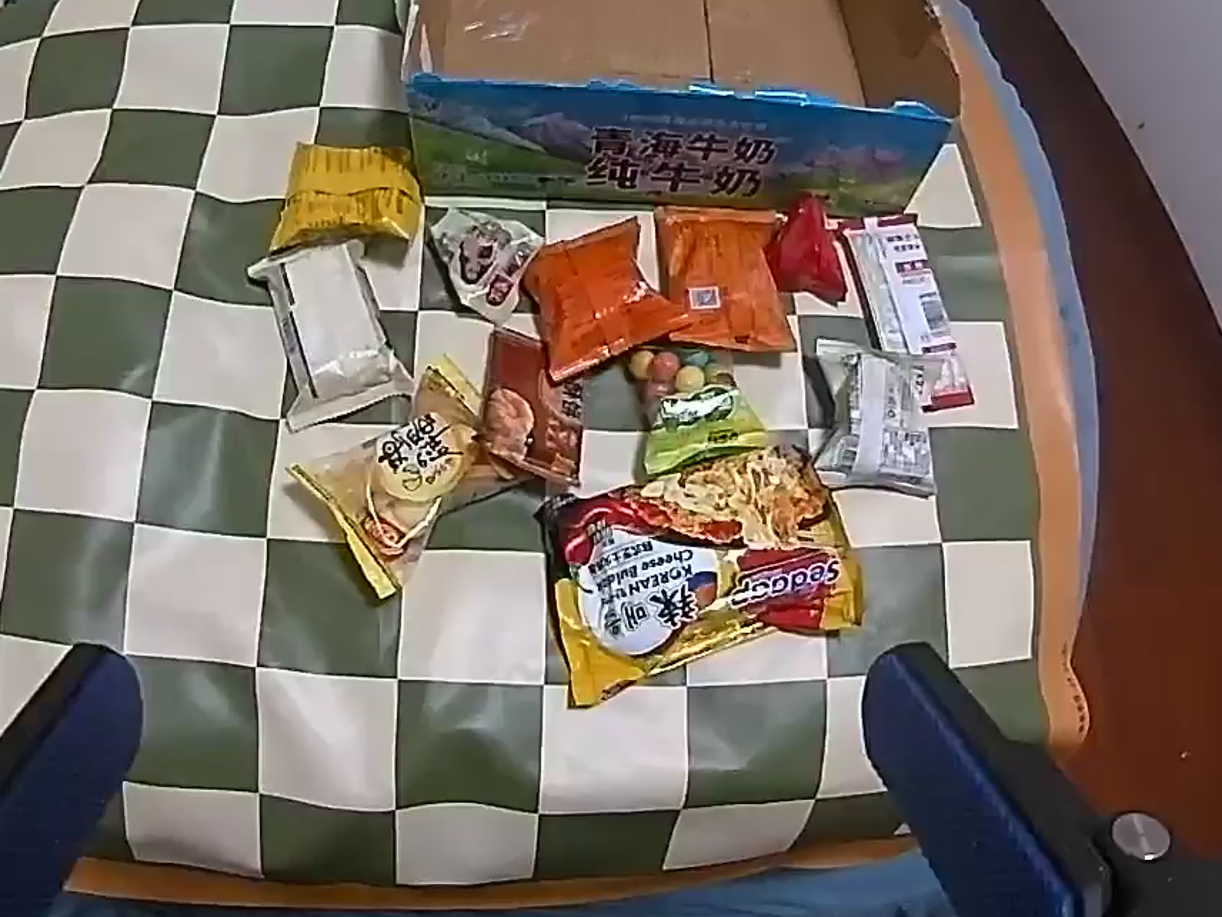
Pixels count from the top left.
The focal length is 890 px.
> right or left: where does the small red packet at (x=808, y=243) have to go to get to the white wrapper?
left
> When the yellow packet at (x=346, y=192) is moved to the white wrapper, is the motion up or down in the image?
down
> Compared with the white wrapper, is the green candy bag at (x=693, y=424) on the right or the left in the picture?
right
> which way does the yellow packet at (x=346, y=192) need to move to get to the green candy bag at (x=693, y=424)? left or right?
right
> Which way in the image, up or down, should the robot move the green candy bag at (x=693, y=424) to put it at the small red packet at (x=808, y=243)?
up
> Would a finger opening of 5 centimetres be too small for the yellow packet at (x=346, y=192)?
yes
